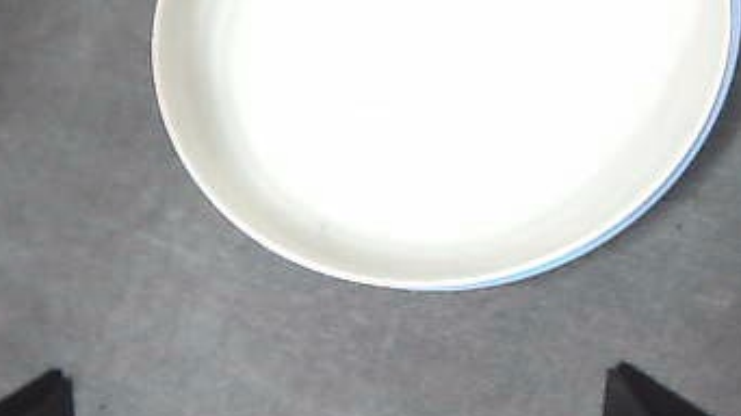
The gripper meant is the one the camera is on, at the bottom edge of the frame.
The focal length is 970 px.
the white plate at (447,22) distance from fingertips = 269 mm
